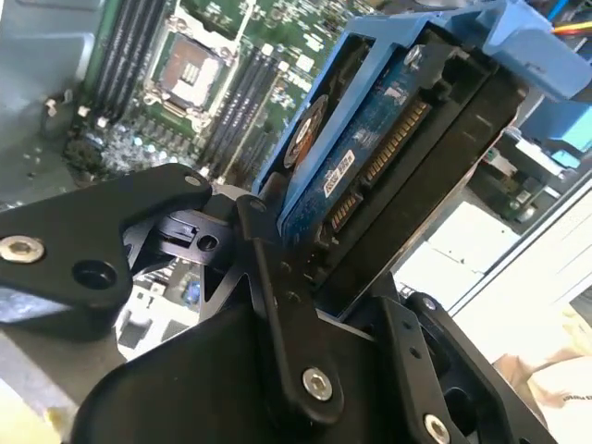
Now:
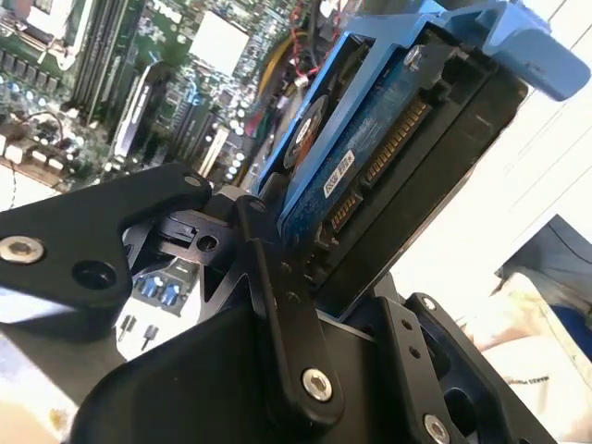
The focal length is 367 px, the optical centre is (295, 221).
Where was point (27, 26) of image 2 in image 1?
[171, 95]
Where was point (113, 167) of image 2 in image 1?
hidden
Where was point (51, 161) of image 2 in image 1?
hidden
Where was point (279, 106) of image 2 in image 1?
hidden
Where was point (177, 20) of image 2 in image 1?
[309, 90]
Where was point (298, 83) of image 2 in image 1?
hidden
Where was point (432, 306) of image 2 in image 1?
on the gripper
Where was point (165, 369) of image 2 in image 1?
on the gripper
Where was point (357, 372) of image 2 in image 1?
on the gripper
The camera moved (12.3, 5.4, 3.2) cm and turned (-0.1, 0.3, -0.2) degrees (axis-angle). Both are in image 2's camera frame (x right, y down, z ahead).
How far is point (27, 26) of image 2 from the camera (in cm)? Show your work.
In image 1: (171, 95)
Lens distortion: small
Corrected for the turn = (171, 95) rotated by (0.1, -0.3, 0.2) degrees = (169, 94)
Shift in x = 169 − 27 = 142 px
Pixels from centre = 169 − 295 = -126 px
Depth = (focal length × move right − pixels from centre × move ahead) ÷ shift = (367 × 12.3 − (-126) × 3.2) ÷ 142 = (4514.1 − (-403.2)) ÷ 142 = 4917.3 ÷ 142 = 34.6 cm
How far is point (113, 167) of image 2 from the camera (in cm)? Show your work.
In image 1: hidden, so can't triangulate
Estimated depth ≈ 34.9 cm
